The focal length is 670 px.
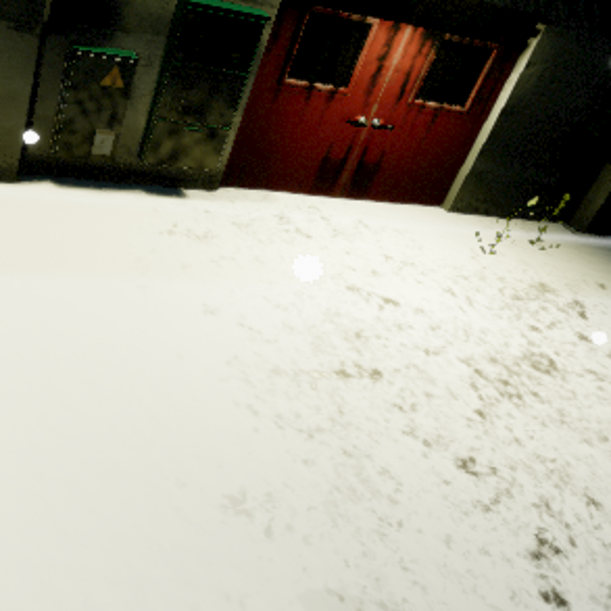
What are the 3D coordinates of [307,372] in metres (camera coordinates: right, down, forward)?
(-0.02, 0.44, 4.95)

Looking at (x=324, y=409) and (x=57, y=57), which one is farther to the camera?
(x=57, y=57)

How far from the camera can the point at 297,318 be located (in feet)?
17.8

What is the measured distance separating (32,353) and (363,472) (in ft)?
7.07

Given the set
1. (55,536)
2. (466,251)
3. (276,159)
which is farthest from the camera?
(466,251)

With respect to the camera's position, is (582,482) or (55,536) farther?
(582,482)

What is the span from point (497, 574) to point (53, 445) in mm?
2535

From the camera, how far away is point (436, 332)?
6.03 meters

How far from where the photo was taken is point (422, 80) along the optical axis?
700 centimetres

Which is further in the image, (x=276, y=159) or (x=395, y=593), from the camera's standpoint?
(x=276, y=159)

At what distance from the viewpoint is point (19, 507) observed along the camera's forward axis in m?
3.26

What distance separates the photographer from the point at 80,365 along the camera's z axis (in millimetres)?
4122

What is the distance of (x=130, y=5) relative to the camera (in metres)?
5.05

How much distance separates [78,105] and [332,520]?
3.68m

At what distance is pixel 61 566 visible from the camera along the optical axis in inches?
124

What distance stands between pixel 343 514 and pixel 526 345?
118 inches

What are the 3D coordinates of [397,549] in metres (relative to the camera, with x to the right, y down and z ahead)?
(0.45, 1.28, 4.05)

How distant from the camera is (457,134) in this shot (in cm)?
773

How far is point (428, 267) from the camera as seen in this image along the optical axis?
6969 millimetres

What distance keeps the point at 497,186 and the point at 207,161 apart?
3.85m

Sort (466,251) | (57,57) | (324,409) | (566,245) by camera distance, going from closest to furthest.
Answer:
(324,409), (57,57), (466,251), (566,245)

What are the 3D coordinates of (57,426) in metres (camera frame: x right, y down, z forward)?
(-1.40, 0.68, 3.71)

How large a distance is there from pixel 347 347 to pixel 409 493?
4.15ft
